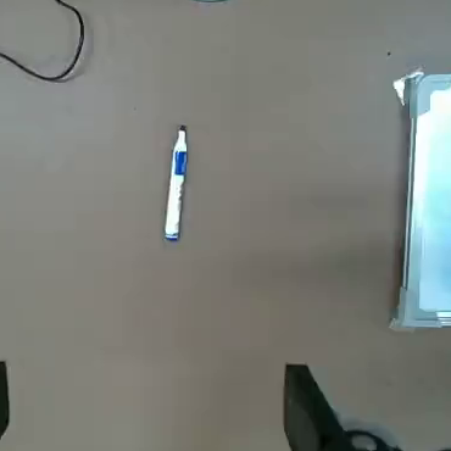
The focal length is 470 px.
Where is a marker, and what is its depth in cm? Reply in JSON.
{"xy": [181, 149], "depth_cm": 55.8}
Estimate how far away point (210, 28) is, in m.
0.546
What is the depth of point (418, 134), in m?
0.540
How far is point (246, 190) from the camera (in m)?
0.569
